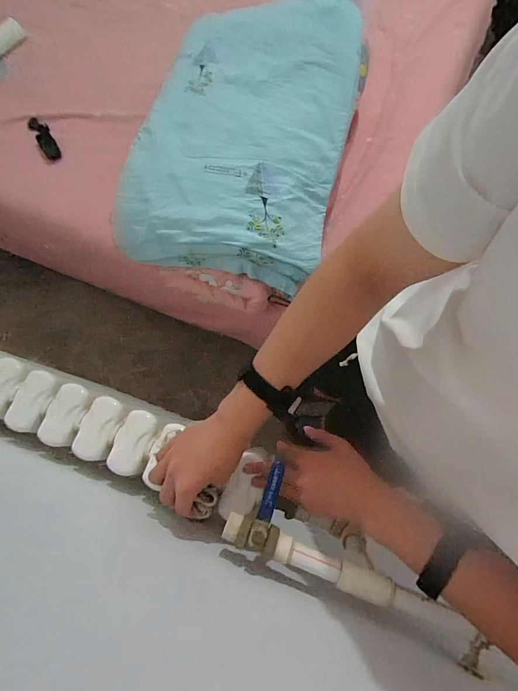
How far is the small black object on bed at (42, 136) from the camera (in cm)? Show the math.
Opposite edges: (32, 117), (56, 161)
Real size ≈ 17.9 cm
Apparent size = √((56 − 32)² + (161 − 117)²) = 50 px
Focal length ≈ 350 px
Depth = focal length × real size ÷ apparent size = 350 × 17.9 ÷ 50 = 125.3 cm
